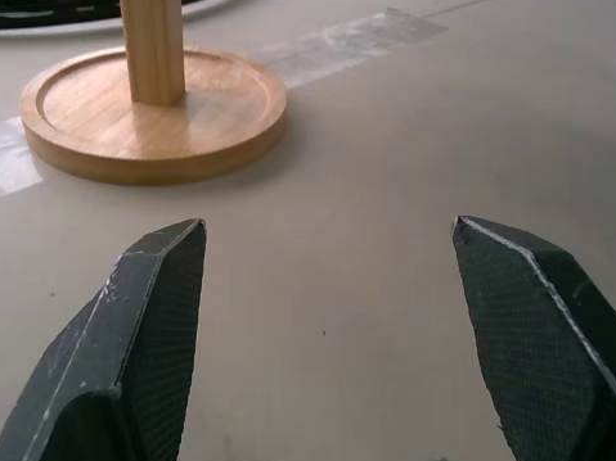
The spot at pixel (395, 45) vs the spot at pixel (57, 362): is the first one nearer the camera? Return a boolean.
False

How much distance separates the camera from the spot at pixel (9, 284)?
That's 15.7 centimetres.

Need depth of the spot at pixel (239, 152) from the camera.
Around 21.8 centimetres.

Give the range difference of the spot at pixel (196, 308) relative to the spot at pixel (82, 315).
3.0 centimetres more distance.

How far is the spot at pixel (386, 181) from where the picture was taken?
About 22.4 centimetres from the camera.

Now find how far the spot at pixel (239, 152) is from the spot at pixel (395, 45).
19.6 centimetres

